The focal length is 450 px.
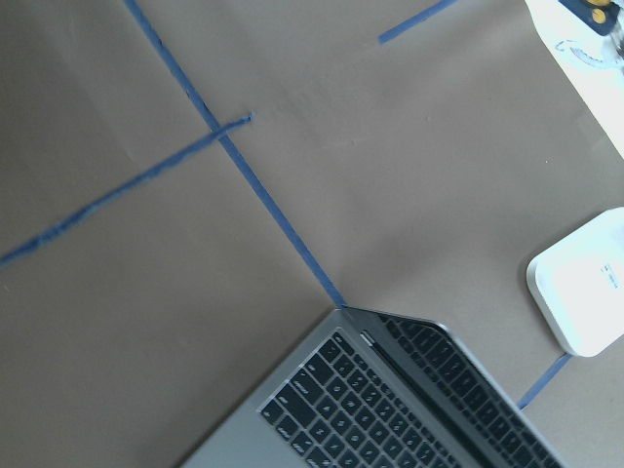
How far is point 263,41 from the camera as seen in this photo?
0.46 m

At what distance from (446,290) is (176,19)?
0.38m

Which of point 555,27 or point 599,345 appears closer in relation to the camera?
point 599,345

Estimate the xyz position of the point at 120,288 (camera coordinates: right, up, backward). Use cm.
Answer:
(-16.5, -4.4, -39.1)

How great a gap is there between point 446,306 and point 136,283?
0.30 meters

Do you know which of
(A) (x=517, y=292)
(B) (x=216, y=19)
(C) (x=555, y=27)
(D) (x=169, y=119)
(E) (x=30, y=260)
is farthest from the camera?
(C) (x=555, y=27)

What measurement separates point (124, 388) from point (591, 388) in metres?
0.48

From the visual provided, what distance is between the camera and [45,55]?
0.41 meters

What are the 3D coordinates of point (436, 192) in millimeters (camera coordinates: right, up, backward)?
(132, 47, -485)

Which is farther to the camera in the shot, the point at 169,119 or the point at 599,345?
the point at 599,345

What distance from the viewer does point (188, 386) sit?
0.39 metres

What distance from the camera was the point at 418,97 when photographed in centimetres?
49.8

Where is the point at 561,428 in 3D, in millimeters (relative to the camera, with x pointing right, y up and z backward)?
(263, -203, -478)

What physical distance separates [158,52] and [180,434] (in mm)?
349

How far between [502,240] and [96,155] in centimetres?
41.9

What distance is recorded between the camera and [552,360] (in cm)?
49.0

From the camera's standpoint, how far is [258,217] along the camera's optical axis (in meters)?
0.43

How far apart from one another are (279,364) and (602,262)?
0.39 m

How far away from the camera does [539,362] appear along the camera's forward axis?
1.593 ft

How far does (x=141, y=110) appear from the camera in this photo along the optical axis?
0.42 m

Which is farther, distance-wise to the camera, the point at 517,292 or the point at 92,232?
the point at 517,292

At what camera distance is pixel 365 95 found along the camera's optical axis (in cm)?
48.2

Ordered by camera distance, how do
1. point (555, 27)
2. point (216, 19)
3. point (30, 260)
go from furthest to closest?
point (555, 27)
point (216, 19)
point (30, 260)
